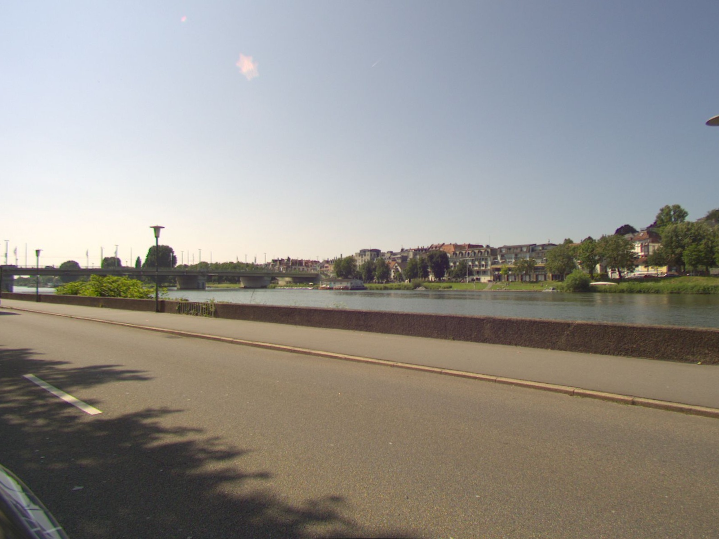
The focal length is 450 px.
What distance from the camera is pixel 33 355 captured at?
9509mm

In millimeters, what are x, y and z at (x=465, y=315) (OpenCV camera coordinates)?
(2541, 1085, 10648)

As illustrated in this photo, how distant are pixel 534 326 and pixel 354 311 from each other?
16.8 ft

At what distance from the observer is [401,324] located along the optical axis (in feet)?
37.9

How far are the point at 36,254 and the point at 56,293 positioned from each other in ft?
11.5

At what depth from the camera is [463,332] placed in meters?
10.3

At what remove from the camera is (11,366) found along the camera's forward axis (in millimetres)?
8180

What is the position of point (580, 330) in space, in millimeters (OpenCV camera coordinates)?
(4291, 1149, 8564)

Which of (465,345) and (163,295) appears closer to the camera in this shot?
(465,345)

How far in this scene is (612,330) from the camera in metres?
8.21

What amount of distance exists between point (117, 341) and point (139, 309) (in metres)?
11.2

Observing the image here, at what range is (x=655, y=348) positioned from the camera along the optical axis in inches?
303

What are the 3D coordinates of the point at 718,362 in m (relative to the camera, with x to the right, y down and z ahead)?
(5.87, 1.47, 7.16)

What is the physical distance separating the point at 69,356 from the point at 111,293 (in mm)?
21283

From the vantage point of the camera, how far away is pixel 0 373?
24.7ft

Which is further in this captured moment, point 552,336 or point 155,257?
point 155,257

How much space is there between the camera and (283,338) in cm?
1184

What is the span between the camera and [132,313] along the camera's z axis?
72.8 feet

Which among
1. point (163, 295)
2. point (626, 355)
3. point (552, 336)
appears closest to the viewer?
point (626, 355)

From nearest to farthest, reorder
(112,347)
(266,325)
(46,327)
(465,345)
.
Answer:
(465,345) → (112,347) → (266,325) → (46,327)

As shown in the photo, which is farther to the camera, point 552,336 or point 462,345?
point 462,345

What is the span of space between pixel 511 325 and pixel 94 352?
9.08m

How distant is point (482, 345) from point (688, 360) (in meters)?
3.70
